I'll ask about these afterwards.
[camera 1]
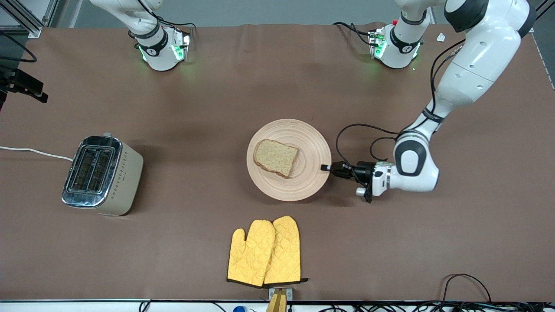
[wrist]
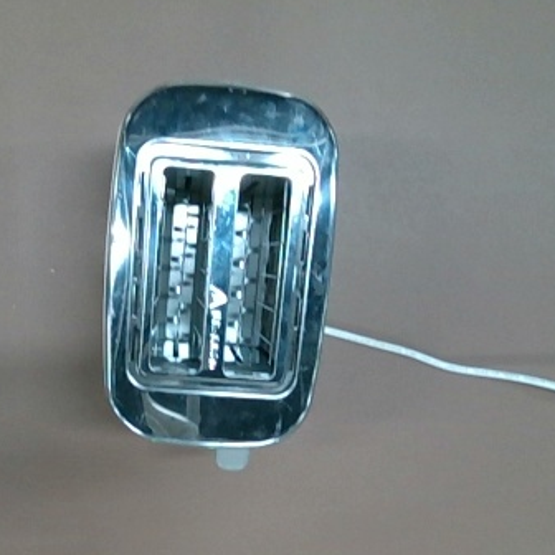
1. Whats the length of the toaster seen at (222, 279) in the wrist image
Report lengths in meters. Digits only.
0.243
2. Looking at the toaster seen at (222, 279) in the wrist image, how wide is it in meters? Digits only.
0.153
